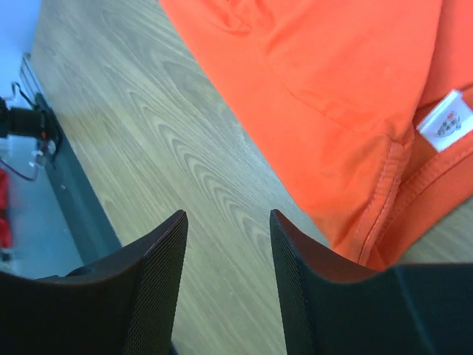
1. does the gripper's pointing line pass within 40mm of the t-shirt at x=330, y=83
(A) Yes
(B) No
B
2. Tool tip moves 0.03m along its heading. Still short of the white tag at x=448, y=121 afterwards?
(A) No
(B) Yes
B
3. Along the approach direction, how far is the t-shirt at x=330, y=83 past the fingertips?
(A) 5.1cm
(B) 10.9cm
B
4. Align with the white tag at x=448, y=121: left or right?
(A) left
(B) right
B
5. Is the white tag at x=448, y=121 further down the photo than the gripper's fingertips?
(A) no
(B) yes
A
